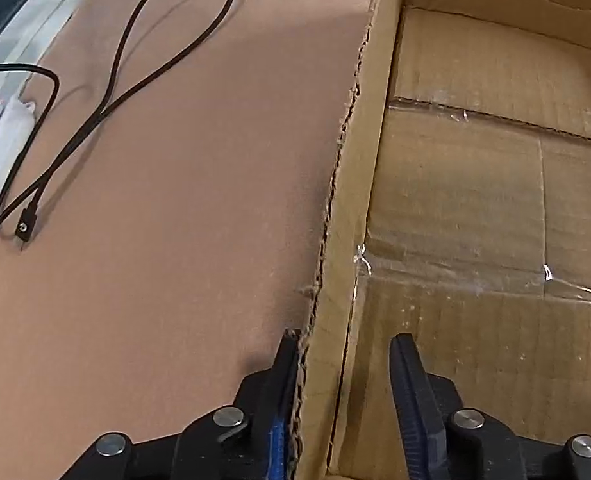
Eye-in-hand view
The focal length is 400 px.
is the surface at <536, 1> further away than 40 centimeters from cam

no

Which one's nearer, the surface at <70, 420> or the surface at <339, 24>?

surface at <70, 420>

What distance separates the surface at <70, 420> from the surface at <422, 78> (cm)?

24.2

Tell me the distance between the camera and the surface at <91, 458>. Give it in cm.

6.7

